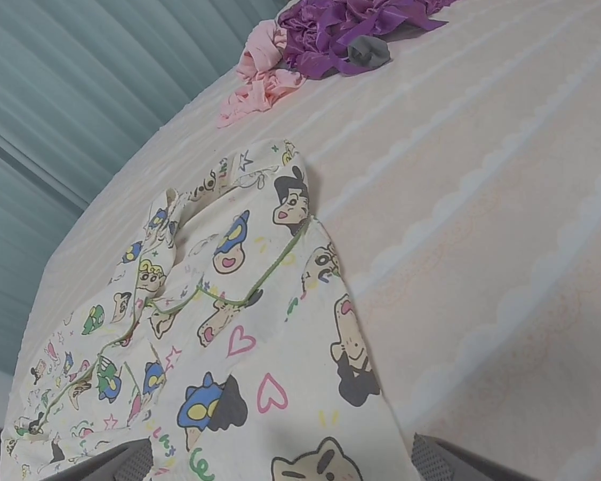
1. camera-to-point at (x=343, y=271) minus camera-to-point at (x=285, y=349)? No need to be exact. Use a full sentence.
Measured from the camera, the point at (x=343, y=271) sits behind the point at (x=285, y=349) by 0.03 meters.
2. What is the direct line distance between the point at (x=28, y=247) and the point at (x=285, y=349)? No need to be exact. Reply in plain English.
Straight-line distance, the point at (x=28, y=247) to the point at (x=285, y=349): 1.95 meters.
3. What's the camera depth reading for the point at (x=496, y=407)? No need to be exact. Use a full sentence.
In camera coordinates, the point at (x=496, y=407) has a depth of 0.10 meters.
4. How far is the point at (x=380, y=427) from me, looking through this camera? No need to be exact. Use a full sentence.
The estimated depth of the point at (x=380, y=427) from the camera is 0.11 meters.
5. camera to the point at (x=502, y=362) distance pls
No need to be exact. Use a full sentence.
From the viewpoint of this photo, the point at (x=502, y=362) is 0.11 meters away.
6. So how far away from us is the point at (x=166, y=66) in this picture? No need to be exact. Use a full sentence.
The estimated depth of the point at (x=166, y=66) from the camera is 1.28 meters.
